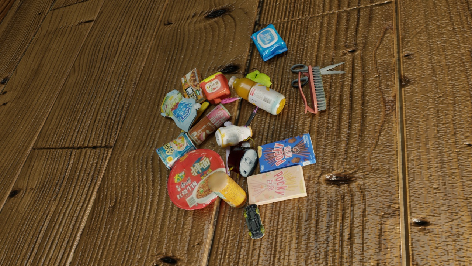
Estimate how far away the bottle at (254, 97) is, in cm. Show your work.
Opposite edges: (229, 80), (283, 107)
Real size ≈ 19.2 cm
Size in pixels = √((283 − 229)² + (107 − 80)²) = 60 px
Focal length ≈ 340 px
Depth = focal length × real size / size in pixels = 340 × 19.2 / 60 = 108.8 cm
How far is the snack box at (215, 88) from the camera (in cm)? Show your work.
Opposite edges: (206, 77), (220, 102)
Real size ≈ 9.6 cm
Size in pixels = √((220 − 206)² + (102 − 77)²) = 29 px
Depth = focal length × real size / size in pixels = 340 × 9.6 / 29 = 112.6 cm
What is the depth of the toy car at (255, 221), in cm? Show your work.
Opposite edges: (249, 204), (258, 238)
Real size ≈ 9.3 cm
Size in pixels = √((258 − 249)² + (238 − 204)²) = 35 px
Depth = focal length × real size / size in pixels = 340 × 9.3 / 35 = 90.3 cm
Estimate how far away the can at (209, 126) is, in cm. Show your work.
Opposite edges: (192, 139), (226, 109)
Real size ≈ 15.2 cm
Size in pixels = √((226 − 192)² + (139 − 109)²) = 45 px
Depth = focal length × real size / size in pixels = 340 × 15.2 / 45 = 114.8 cm
